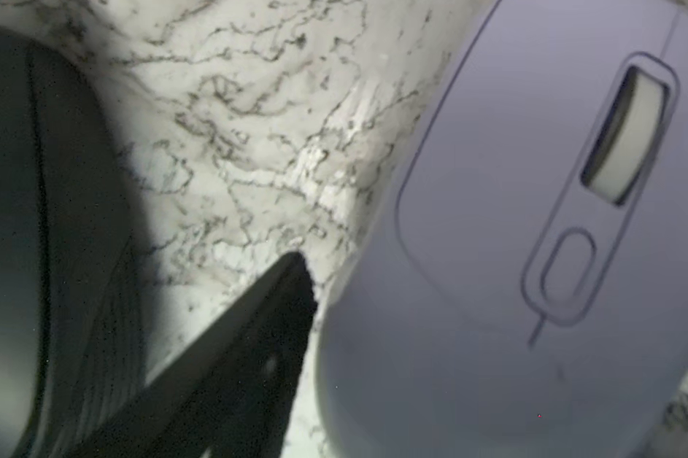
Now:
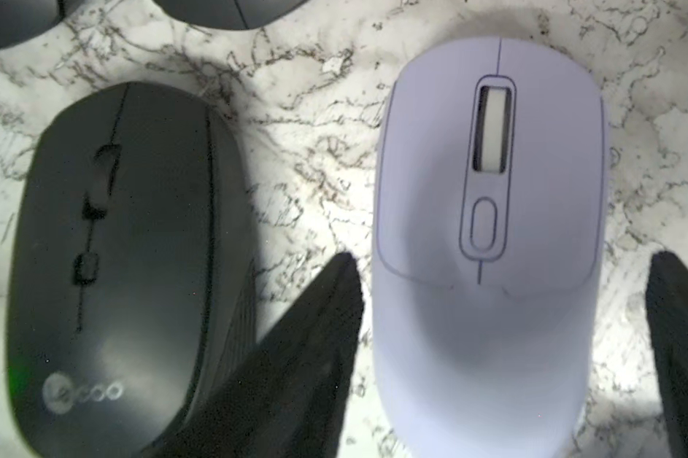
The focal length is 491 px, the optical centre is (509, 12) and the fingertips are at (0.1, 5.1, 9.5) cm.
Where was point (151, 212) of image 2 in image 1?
out of view
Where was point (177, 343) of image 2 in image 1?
[11, 354]
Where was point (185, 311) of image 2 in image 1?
[16, 315]
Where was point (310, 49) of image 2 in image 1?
out of view
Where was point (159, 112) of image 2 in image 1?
out of view
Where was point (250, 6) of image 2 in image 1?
out of view
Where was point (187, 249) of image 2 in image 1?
[11, 236]
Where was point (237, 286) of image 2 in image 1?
[102, 275]
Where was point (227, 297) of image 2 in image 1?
[83, 291]
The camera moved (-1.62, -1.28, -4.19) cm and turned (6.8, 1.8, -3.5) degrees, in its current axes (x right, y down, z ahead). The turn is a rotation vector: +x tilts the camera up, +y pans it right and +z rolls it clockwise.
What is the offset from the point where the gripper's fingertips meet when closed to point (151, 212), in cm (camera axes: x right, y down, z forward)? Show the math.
In image 1: out of view, so can't triangulate
Depth by eye ~ 12.7 cm
Right of the camera ~ -9.3 cm
Down from the camera ~ 4.9 cm
From the fingertips = (right, down, depth) - fingertips = (-9.3, 4.9, 12.7) - (0.1, 5.1, 9.5) = (-9.4, -0.2, 3.2) cm
Between the fingers? no
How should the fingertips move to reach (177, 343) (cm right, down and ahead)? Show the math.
In image 1: (11, 354)
Lens distortion: small
With the camera's turn undone = (11, 354) rotated by (-6.8, -1.8, 3.5) degrees = (-97, 427)
Parallax in x = -97 - 177 = -274 px
Pixels from centre = -97 - 509 = -606 px
Depth = (focal length * move right - pixels from centre * move ahead) / parallax = (491 * (-1.62) - (-606) * (-4.19)) / (-274) = (-795.42 - 2539.14) / (-274) = -3334.56 / (-274) = 12.2 cm
Right of the camera ~ -8.3 cm
Down from the camera ~ 7.7 cm
From the fingertips = (right, down, depth) - fingertips = (-8.3, 7.7, 12.2) - (0.1, 5.1, 9.5) = (-8.4, 2.6, 2.7) cm
Between the fingers? no
